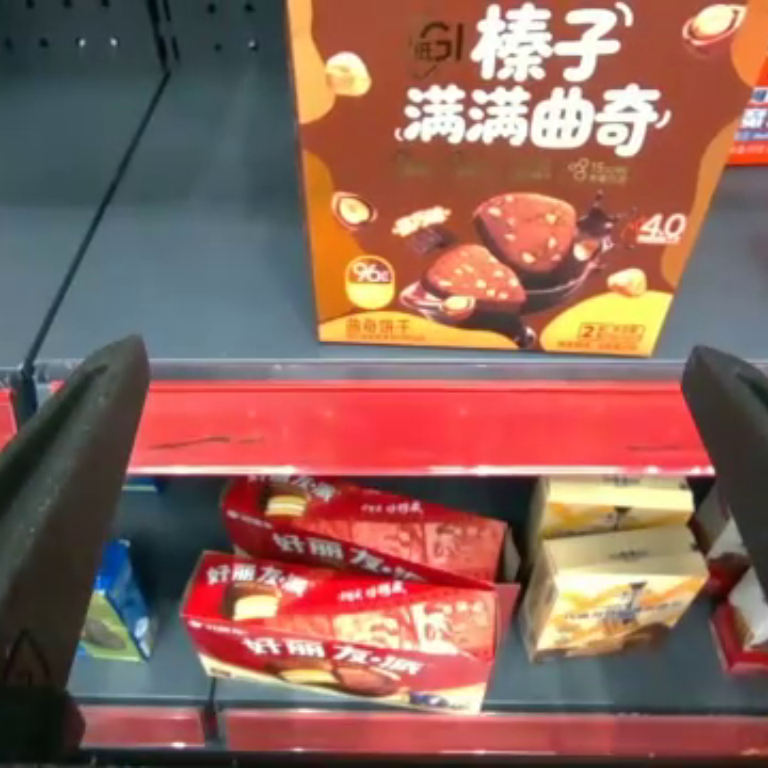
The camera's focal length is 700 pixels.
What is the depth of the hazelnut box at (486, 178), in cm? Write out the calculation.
True span ≈ 12.9 cm
Edges: (304, 178), (717, 178)
Apparent span = 717 - 304 = 413 px
Depth = focal length * true span / apparent span = 700 * 12.9 / 413 = 21.9 cm
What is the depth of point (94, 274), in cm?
33.2
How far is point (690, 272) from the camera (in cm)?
31.5
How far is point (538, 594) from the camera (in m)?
0.564
